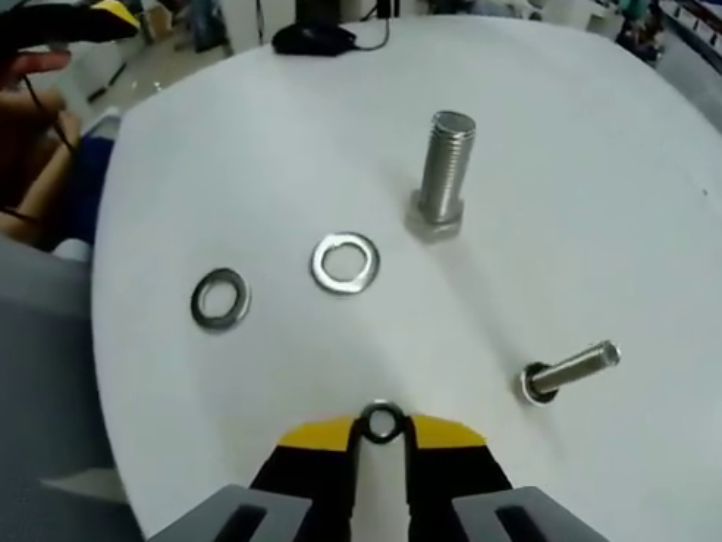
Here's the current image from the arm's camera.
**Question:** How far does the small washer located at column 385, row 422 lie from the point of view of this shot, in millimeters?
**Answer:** Depth: 121 millimeters.

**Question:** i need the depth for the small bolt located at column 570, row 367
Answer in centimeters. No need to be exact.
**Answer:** Looks like 9 centimeters.

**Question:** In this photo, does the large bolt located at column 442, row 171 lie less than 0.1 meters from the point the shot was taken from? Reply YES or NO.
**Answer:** NO.

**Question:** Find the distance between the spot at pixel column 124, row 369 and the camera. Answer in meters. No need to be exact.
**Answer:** Maybe 0.14 meters.

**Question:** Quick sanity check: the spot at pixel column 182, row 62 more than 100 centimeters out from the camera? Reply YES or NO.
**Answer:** YES.

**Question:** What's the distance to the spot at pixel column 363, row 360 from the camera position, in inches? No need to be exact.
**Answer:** I'd estimate 5 inches.

